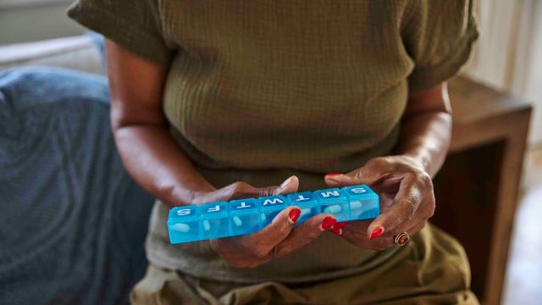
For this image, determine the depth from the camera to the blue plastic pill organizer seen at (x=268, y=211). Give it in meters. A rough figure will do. 0.82 m
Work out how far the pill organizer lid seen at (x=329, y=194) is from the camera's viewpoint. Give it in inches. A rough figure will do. 33 in
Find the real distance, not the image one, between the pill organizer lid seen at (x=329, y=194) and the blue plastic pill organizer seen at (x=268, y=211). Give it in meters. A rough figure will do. 0.06 m
